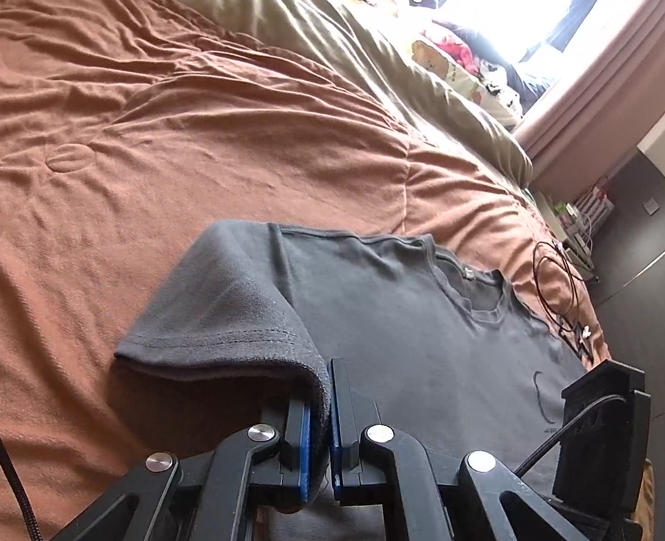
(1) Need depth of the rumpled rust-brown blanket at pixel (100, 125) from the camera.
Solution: 10.7 in.
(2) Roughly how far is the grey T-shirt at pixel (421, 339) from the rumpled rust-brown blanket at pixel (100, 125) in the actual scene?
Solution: 16.4 in.
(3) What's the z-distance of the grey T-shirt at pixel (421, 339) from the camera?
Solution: 12.5 in.
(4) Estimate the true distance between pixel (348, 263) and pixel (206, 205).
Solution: 5.9 in.
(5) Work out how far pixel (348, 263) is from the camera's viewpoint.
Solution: 13.1 in.
